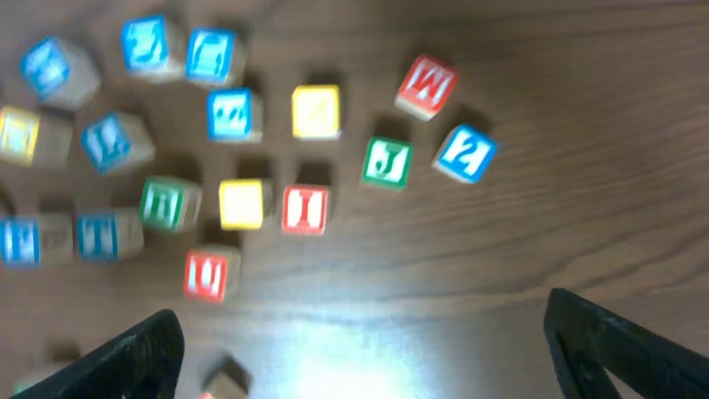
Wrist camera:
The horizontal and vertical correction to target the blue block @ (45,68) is 220 mm to the left and 50 mm up.
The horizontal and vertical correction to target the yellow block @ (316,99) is 25 mm to the left and 31 mm up.
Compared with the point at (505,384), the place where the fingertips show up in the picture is higher.
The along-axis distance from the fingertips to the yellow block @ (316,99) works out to 178 mm.
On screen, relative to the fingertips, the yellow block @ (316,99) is higher.
